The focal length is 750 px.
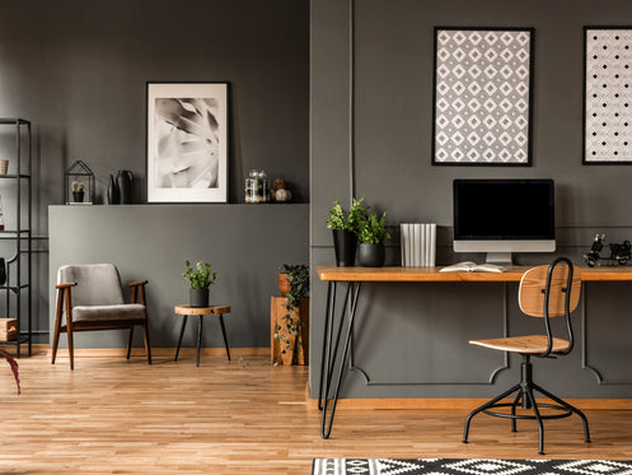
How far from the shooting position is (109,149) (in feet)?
22.7

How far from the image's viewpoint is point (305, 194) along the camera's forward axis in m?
7.01

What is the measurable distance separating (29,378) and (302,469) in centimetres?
299

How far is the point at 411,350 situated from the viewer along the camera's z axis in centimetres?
459

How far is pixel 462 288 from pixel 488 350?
0.42 m

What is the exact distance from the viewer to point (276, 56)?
275 inches

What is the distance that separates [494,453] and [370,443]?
0.61m

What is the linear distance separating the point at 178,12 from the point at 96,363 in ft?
10.7

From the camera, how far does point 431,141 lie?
4584 millimetres

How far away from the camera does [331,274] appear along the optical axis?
155 inches

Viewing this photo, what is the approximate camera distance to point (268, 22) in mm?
6991

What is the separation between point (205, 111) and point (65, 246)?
5.75 feet

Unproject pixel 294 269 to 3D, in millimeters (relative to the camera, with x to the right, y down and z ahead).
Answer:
(-180, 264, 6221)

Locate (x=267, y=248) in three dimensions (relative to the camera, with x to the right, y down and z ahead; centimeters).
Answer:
(-43, 10, 673)

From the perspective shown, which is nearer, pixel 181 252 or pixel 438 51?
pixel 438 51

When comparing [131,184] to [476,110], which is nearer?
[476,110]

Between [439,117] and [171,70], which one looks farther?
[171,70]

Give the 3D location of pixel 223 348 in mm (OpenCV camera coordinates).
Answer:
(-829, 988, 6681)

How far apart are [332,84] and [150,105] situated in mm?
2861

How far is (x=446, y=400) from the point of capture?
4.57m

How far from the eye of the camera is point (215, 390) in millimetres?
5159
